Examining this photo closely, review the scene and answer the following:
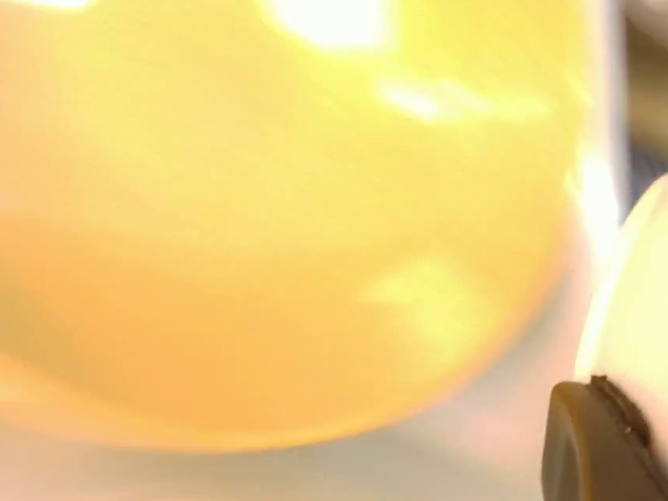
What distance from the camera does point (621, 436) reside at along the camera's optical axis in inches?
3.76

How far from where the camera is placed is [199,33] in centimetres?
26.3

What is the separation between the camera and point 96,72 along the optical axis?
253 millimetres

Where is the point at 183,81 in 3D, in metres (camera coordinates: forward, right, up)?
(0.261, -0.055, 0.062)

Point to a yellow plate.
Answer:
(199, 202)

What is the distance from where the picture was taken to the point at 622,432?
0.10 metres

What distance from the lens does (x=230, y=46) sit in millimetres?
266

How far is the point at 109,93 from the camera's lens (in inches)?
9.99

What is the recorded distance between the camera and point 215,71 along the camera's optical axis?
265 millimetres

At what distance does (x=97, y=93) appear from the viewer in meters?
0.25

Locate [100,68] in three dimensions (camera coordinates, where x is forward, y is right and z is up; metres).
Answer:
(0.253, -0.082, 0.064)
